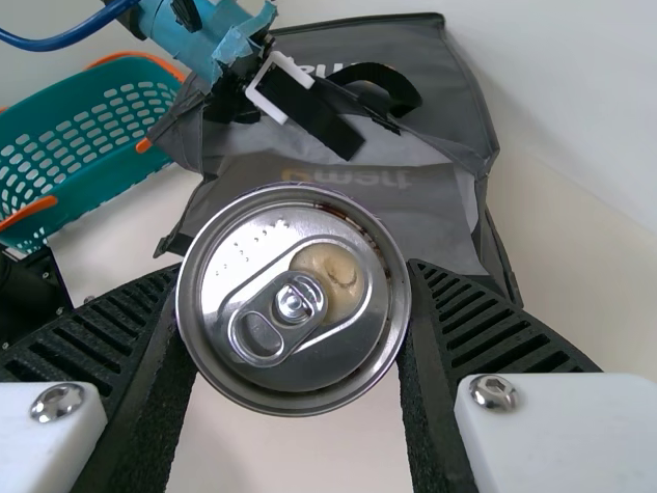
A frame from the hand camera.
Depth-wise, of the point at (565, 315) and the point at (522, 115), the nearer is the point at (565, 315).
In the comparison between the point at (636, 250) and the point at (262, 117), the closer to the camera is the point at (262, 117).
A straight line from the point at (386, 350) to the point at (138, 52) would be 81.1 centimeters long.
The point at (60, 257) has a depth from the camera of 55.6 centimeters.
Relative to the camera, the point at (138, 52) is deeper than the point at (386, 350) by 62.8 centimeters.
